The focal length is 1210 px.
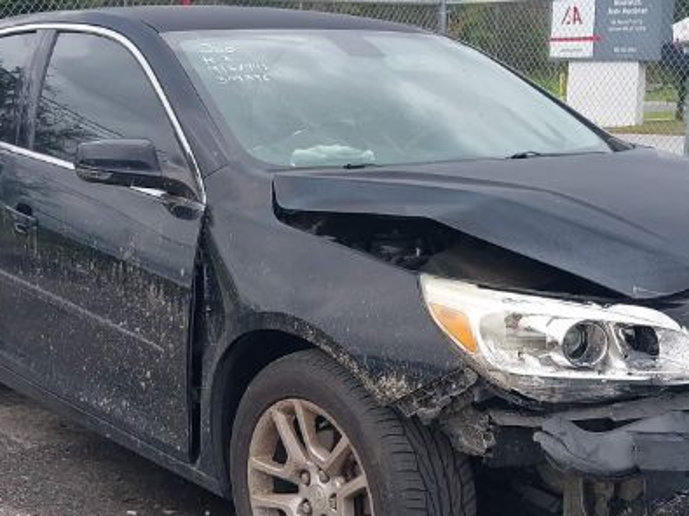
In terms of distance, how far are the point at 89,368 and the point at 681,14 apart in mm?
25499

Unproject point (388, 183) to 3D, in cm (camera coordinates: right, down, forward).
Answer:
(12, -20, 331)

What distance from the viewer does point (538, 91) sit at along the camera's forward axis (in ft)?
15.6

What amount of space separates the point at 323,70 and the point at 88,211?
3.06 ft

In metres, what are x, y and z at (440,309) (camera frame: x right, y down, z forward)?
(0.23, 0.12, 2.87)

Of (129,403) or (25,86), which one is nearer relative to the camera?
(129,403)

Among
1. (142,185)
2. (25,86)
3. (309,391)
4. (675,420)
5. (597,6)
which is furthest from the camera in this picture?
(597,6)

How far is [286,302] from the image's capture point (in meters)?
3.19

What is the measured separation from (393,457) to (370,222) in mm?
649

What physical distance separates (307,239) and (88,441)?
2.05m

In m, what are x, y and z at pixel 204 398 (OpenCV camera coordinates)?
(-0.41, 0.41, 3.53)

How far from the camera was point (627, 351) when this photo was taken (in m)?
2.73

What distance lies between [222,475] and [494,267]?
1.11 m

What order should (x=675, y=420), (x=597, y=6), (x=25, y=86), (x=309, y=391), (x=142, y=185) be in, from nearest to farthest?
(x=675, y=420), (x=309, y=391), (x=142, y=185), (x=25, y=86), (x=597, y=6)

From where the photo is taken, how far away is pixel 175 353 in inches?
143

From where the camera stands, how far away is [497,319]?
2791mm

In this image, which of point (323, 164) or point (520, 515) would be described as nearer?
point (520, 515)

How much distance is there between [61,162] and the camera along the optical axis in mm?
4192

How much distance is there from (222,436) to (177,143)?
906 mm

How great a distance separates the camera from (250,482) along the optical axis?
340 centimetres

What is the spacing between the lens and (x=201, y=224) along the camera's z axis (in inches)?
139

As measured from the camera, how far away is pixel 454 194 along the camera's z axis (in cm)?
317

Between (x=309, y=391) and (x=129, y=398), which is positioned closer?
(x=309, y=391)
